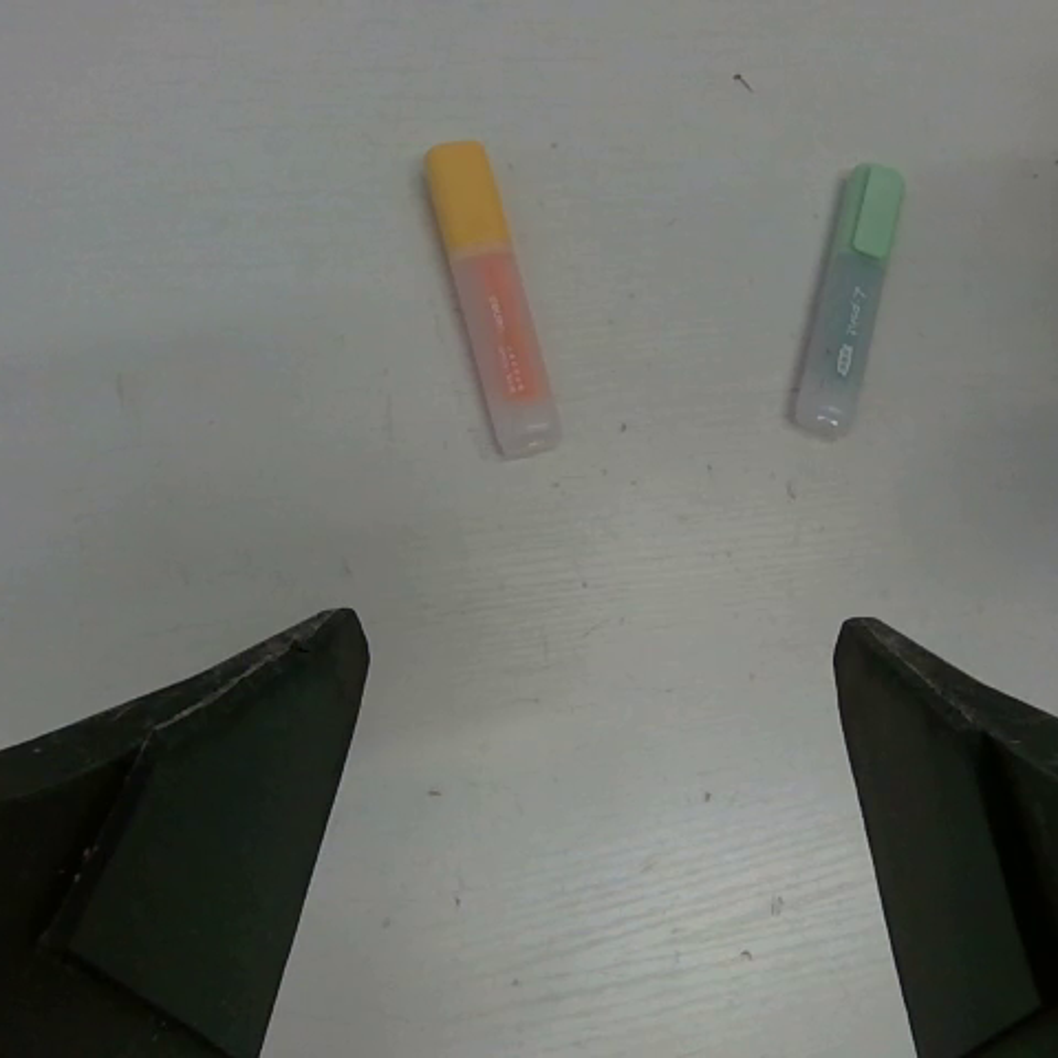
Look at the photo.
1. How wide is the orange highlighter at (x=463, y=192) where the fingers would close on it in metres? Roughly is fine. Answer in a sentence.
The breadth of the orange highlighter at (x=463, y=192) is about 0.02 metres.
2. How wide is the blue-grey pen at (x=847, y=307) where the fingers would close on it in metres? Roughly is fine. Answer in a sentence.
The breadth of the blue-grey pen at (x=847, y=307) is about 0.02 metres.
3. Guess the length of the orange highlighter at (x=463, y=192). I need it in metres. Roughly is fine. Answer in a sentence.
The span of the orange highlighter at (x=463, y=192) along its longest direction is 0.12 metres.
